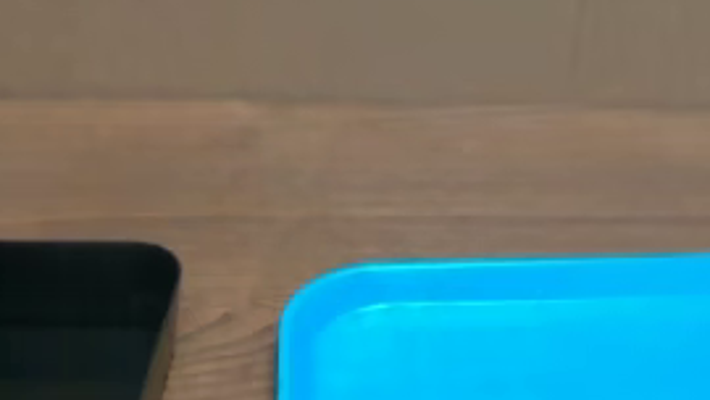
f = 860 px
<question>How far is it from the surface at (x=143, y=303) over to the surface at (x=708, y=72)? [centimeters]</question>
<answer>Approx. 44.4 cm</answer>
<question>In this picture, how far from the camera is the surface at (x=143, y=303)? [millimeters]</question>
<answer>Approx. 375 mm</answer>
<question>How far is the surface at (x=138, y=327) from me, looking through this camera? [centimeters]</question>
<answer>Approx. 37.8 cm</answer>
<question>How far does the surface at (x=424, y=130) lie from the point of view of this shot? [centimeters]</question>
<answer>Approx. 56.7 cm</answer>
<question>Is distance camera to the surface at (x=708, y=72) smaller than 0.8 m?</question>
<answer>Yep</answer>
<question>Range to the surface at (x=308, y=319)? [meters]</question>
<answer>Approx. 0.374 m</answer>
